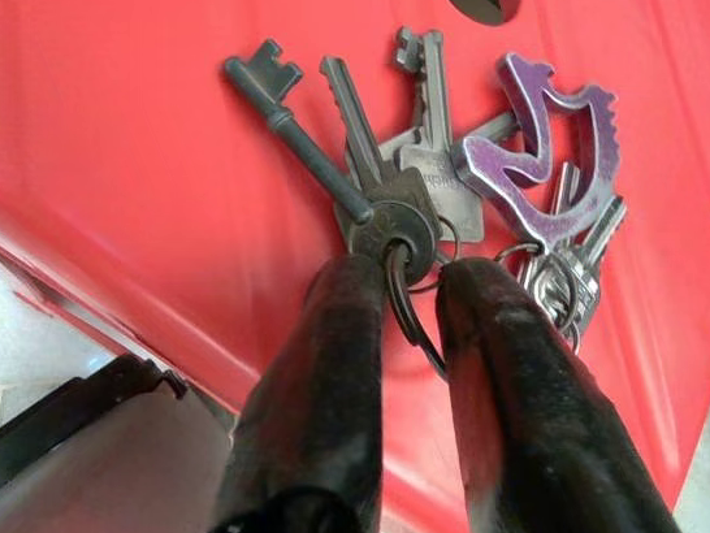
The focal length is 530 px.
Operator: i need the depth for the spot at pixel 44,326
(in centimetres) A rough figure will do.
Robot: 48 centimeters, roughly.
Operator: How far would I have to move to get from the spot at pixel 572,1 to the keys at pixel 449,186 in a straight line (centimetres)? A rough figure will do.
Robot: It comes to 8 centimeters.
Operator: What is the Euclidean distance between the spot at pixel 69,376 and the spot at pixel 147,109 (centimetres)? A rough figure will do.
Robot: About 46 centimeters apart.
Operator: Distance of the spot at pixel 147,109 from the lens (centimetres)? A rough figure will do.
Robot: Maybe 10 centimeters.
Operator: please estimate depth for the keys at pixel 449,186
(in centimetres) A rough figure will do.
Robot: Somewhere near 12 centimeters.
